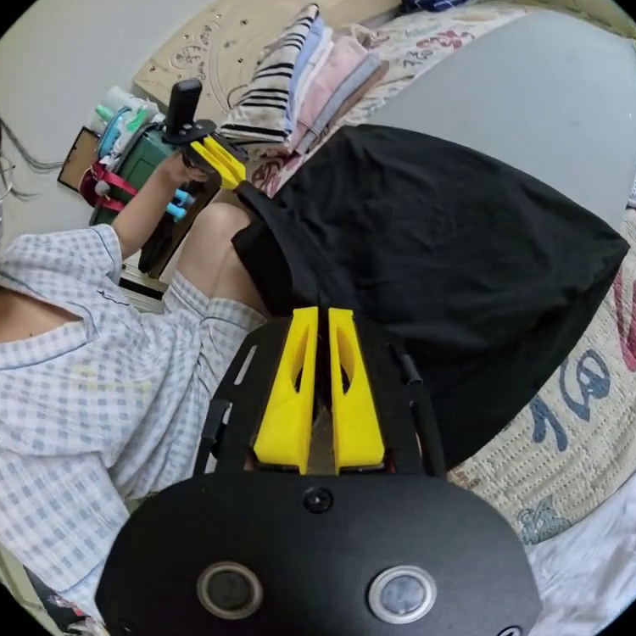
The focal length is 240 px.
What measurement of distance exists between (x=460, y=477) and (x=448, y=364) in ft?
0.376

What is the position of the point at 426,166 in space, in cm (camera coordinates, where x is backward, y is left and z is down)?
(-27.0, -14.7, -20.5)

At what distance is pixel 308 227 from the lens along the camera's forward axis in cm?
37.5

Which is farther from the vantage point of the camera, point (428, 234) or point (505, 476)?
point (428, 234)

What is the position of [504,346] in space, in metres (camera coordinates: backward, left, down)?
(-0.177, -0.167, 0.026)

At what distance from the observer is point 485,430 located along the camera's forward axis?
169mm

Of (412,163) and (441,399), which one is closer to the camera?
(441,399)

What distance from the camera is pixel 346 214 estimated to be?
33.3 centimetres

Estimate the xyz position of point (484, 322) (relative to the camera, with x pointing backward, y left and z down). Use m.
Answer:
(-0.192, -0.155, 0.005)

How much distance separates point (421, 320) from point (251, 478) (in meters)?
0.222

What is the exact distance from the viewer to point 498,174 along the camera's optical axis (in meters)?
0.204

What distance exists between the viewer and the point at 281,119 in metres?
0.386

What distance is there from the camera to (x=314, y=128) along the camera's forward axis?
0.466 metres

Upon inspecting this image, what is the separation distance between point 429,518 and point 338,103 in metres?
0.699

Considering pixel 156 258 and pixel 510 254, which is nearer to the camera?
pixel 510 254

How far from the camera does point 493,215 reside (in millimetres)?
204

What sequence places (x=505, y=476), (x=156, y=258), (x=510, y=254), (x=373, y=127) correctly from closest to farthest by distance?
(x=505, y=476)
(x=510, y=254)
(x=373, y=127)
(x=156, y=258)

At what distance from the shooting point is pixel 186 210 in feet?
2.724

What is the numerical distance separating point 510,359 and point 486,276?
0.270 ft

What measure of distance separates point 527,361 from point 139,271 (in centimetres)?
131.1

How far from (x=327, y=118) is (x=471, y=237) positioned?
487 mm

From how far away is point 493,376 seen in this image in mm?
177

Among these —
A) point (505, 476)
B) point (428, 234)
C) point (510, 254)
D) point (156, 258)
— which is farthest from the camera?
point (156, 258)
